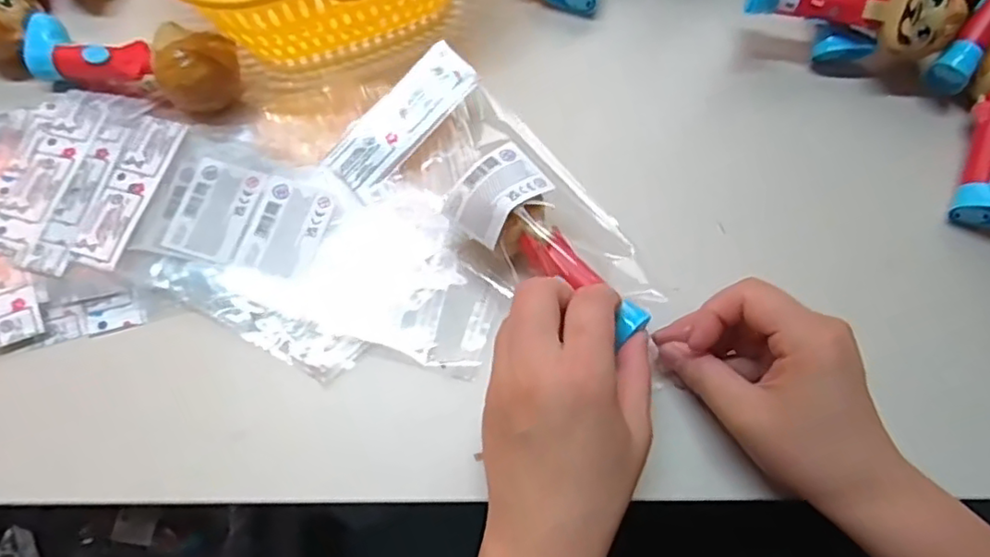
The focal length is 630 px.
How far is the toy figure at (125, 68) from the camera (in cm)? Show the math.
Opposite edges: (22, 35), (241, 82)
True size: about 13.2 cm
Size in pixels = sqrt((241 - 22)^2 + (82 - 35)^2) = 224 px
Depth = focal length * true size / size in pixels = 630 * 13.2 / 224 = 37.1 cm
